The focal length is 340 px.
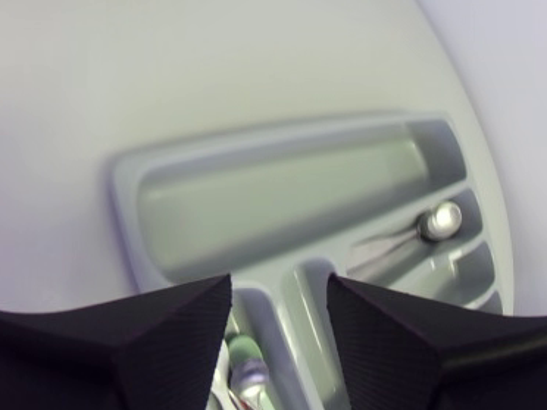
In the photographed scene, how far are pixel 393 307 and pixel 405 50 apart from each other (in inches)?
19.37

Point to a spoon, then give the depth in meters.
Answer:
[250,382], 0.198 meters

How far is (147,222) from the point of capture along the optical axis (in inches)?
8.01

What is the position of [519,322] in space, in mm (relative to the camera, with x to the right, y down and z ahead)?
(51, 25, 52)

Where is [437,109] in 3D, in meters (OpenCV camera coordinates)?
(0.250, -0.145, 0.454)

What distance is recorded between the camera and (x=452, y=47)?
558mm

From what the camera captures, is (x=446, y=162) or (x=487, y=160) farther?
(x=487, y=160)

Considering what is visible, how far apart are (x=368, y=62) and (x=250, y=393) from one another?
1.254 ft

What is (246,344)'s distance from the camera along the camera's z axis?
7.99 inches

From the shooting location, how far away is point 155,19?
0.241 m

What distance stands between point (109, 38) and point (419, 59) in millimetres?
462

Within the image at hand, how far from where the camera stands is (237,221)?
0.238 metres

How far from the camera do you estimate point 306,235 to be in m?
0.265

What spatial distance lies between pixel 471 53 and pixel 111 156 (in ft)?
2.146

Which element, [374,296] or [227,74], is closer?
[374,296]

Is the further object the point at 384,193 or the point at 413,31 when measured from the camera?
the point at 413,31

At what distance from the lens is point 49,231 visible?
0.560ft

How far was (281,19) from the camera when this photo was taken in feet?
1.051
